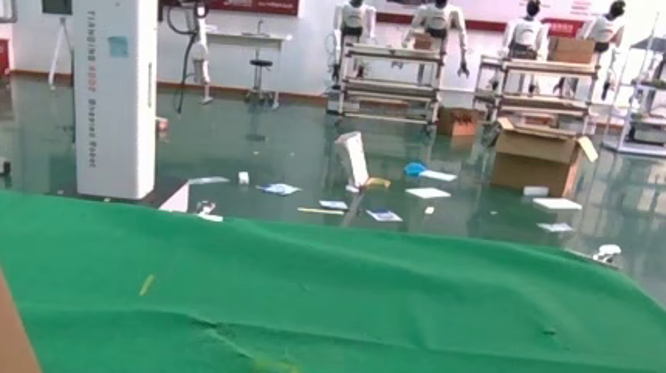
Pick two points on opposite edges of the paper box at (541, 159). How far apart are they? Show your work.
True span ≈ 51.5 cm
Edges: (496, 151), (578, 167)
Span in pixels = sqrt((578 - 496)^2 + (167 - 151)^2) = 84 px
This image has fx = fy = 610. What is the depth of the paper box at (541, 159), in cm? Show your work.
Distance from the camera = focal length * true span / span in pixels = 610 * 51.5 / 84 = 374.0 cm
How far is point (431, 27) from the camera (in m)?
5.622
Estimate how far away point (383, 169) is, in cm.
442.1
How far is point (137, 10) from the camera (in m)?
2.217
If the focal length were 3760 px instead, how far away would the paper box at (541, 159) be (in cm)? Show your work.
Distance from the camera = focal length * true span / span in pixels = 3760 * 51.5 / 84 = 2305.2 cm
